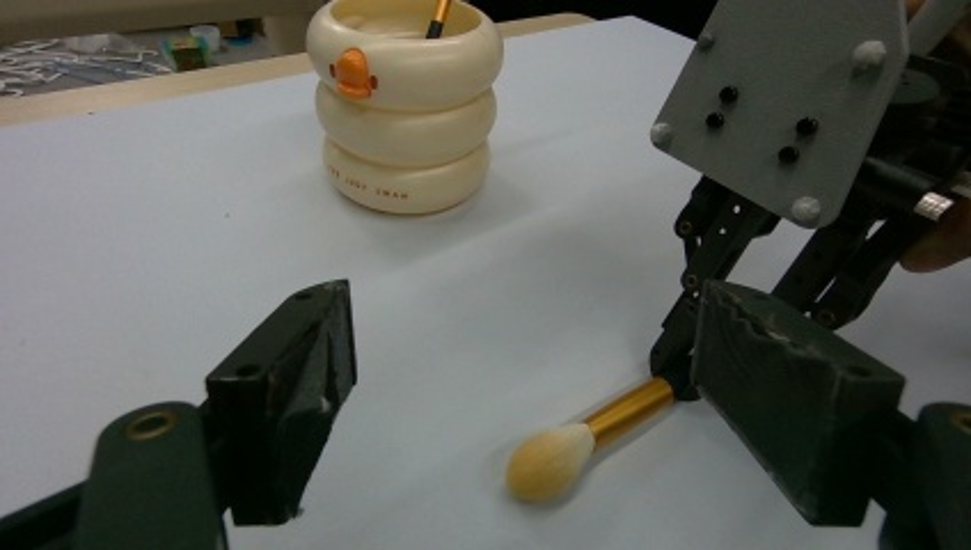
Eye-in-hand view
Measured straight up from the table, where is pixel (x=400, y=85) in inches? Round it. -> It's 3 inches up.
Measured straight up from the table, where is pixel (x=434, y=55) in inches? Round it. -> Its height is 4 inches.
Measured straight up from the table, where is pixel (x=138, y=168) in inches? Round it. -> Its height is 0 inches.
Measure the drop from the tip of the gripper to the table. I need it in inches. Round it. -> I'd estimate 4 inches.
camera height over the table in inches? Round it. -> The camera is at 7 inches.
